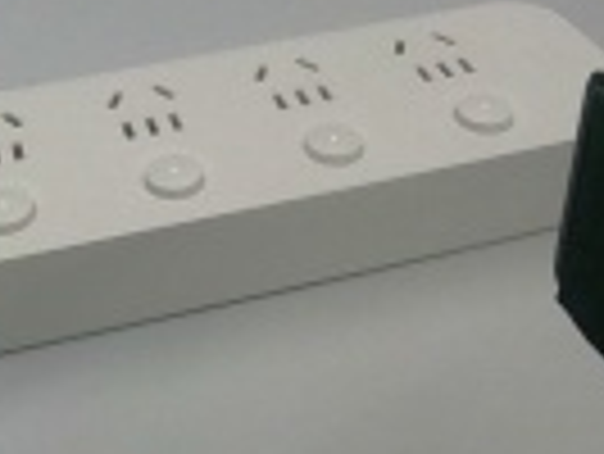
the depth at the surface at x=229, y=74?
27.9 centimeters

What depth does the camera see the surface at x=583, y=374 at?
24.5 centimeters

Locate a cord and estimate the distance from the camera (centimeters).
I can't spot any cord.

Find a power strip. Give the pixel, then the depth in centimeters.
x=238, y=170, 24.9 centimeters

